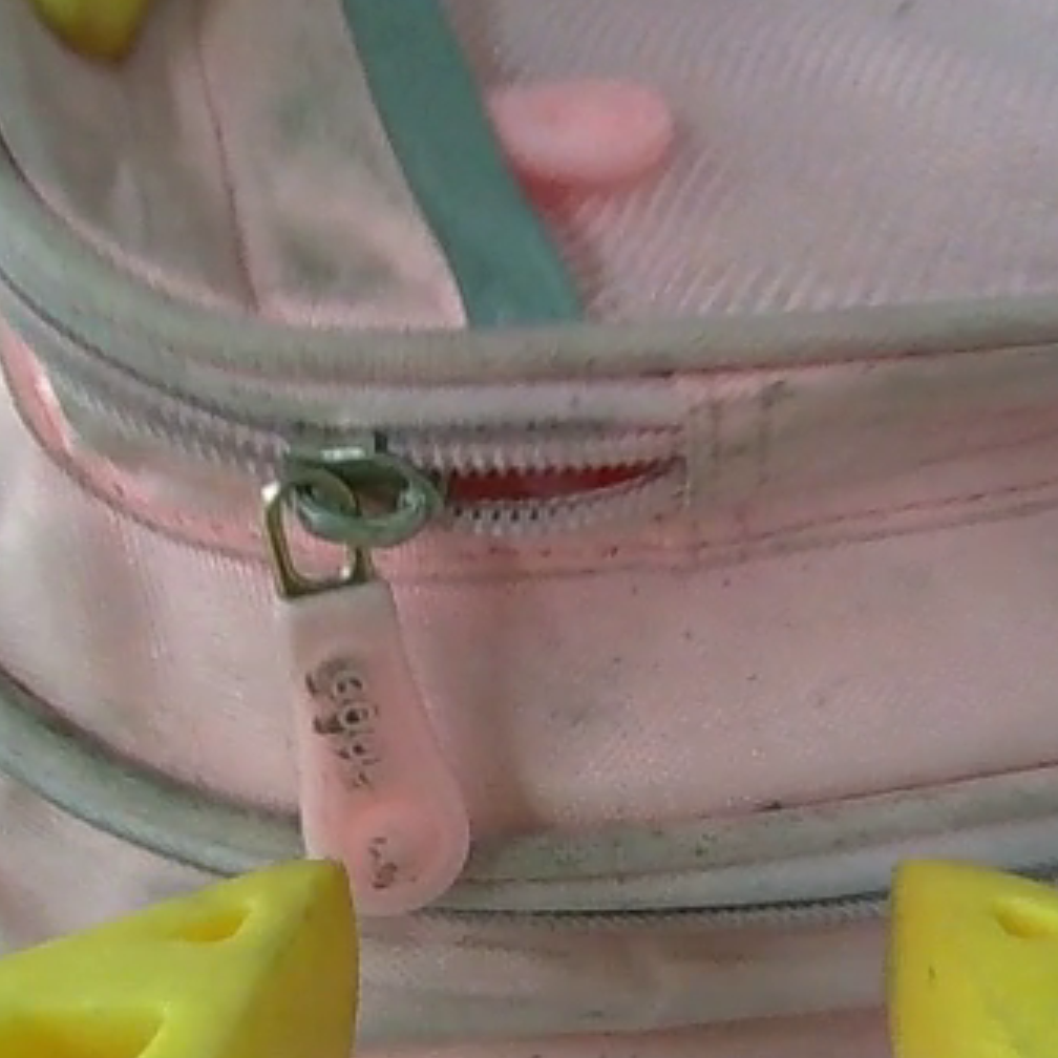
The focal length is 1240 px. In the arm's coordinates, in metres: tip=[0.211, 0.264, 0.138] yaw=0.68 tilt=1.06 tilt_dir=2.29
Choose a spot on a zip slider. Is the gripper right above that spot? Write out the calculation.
Zip slider: at (379, 791)
Where the gripper would land: (654, 1039)
Offset right in the image ≈ -0.022 m
Offset up in the image ≈ 0.015 m
Image right, in the arm's axes = (cos(yaw), sin(yaw)) = (cos(0.68), sin(0.68)) = (0.778, 0.629)
Image up, in the arm's axes = (-sin(yaw), cos(yaw)) = (-0.629, 0.778)
Move = offset right × image right + offset up × image up = -0.022 × (0.778, 0.629) + 0.015 × (-0.629, 0.778) = (-0.027, -0.002) m
Goal = tip + move = (0.211, 0.264) + (-0.027, -0.002) = (0.184, 0.262) m
Length of the move = √((-0.027)² + (-0.002)²) = 0.027 m
Lined up (within 0.02 m)? 0.027 ≥ 0.02, so no
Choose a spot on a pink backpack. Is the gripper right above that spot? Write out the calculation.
Pink backpack: at (653, 398)
Where the gripper would land: (654, 1039)
Offset right in the image ≈ 0.004 m
Offset up in the image ≈ 0.040 m
Image right, in the arm's axes = (cos(yaw), sin(yaw)) = (cos(0.68), sin(0.68)) = (0.778, 0.629)
Image up, in the arm's axes = (-sin(yaw), cos(yaw)) = (-0.629, 0.778)
Move = offset right × image right + offset up × image up = 0.004 × (0.778, 0.629) + 0.040 × (-0.629, 0.778) = (-0.022, 0.034) m
Goal = tip + move = (0.211, 0.264) + (-0.022, 0.034) = (0.189, 0.298) m
Length of the move = √((-0.022)² + 0.034²) = 0.040 m
Lined up (within 0.02 m)? 0.040 ≥ 0.02, so no
